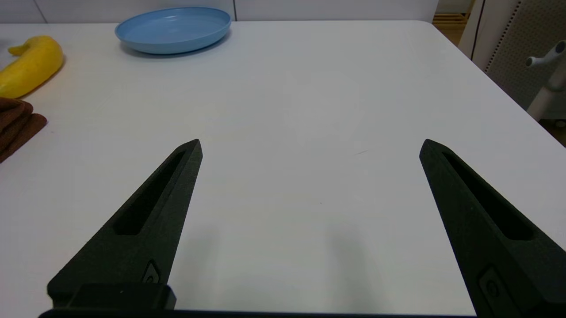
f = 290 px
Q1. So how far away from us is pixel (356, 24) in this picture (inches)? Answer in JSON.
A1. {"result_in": 21.2}

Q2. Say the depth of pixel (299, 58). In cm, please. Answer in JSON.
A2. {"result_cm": 43.2}

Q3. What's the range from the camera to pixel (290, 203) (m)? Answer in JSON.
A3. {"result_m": 0.238}

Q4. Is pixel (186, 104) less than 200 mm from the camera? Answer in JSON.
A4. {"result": false}

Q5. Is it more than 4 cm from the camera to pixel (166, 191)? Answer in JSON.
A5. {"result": true}

